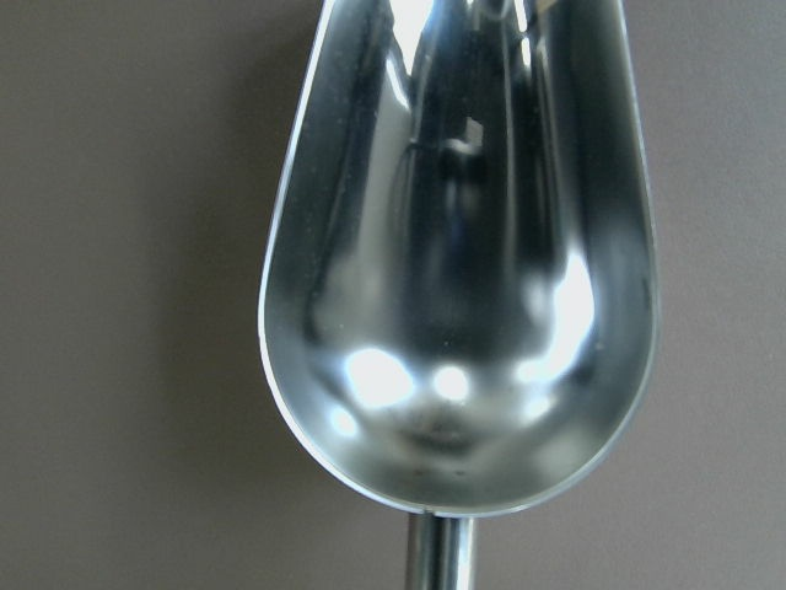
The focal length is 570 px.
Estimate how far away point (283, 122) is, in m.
0.172
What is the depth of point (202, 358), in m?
0.188
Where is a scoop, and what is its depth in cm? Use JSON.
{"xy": [459, 300], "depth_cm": 14.7}
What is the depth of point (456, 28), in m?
0.146
